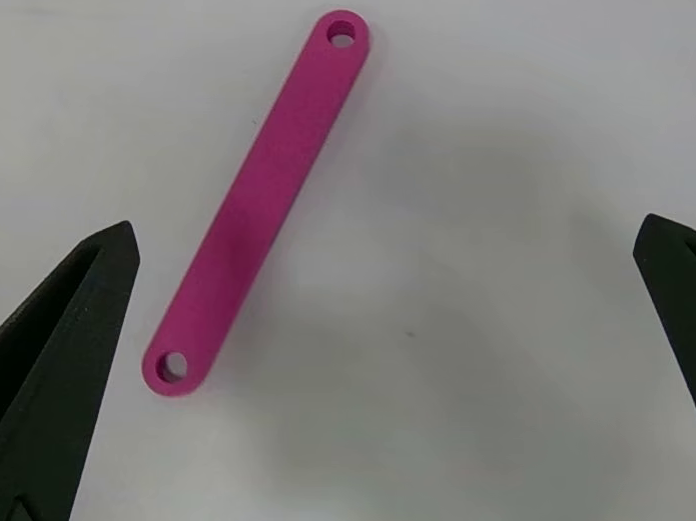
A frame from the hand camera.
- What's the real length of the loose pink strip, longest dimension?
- 0.128 m
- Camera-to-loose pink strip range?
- 0.191 m
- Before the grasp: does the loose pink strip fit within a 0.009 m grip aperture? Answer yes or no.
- no
